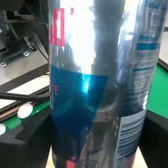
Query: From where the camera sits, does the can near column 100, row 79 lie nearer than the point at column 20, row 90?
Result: Yes.
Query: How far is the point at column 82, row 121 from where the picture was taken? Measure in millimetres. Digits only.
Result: 71
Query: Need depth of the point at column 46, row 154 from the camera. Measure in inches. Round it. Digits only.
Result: 3
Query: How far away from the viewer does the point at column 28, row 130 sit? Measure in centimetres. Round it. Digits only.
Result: 7
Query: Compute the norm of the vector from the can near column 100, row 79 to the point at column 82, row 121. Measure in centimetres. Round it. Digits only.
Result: 2
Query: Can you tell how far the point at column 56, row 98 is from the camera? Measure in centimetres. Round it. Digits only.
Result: 8
